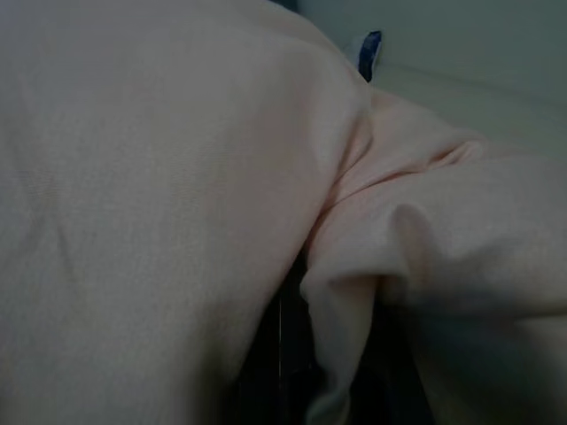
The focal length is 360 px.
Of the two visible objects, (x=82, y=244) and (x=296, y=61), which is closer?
(x=82, y=244)

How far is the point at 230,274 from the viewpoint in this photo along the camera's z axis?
63 mm

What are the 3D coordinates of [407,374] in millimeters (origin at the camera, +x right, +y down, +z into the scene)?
(21, 28, 60)

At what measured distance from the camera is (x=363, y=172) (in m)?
0.09

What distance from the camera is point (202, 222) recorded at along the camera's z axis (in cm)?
6.5

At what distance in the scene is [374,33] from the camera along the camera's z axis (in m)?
0.85

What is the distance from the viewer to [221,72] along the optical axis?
0.09 m

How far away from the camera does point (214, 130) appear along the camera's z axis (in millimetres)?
76

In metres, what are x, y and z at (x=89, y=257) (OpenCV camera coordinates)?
(-0.034, 0.009, 0.062)

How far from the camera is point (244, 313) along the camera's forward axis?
0.205 feet

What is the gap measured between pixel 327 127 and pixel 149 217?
52 millimetres

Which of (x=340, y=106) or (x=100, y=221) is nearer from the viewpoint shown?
(x=100, y=221)

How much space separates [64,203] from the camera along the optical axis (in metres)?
0.07

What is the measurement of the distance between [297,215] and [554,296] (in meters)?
0.05

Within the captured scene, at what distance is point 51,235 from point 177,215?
2.3 centimetres

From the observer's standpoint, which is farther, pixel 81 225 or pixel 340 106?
pixel 340 106

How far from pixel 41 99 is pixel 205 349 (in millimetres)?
64

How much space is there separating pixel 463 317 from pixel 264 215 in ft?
0.14

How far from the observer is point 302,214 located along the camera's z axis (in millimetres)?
78

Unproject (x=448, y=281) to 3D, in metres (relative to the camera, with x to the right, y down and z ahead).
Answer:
(0.029, 0.013, 0.062)
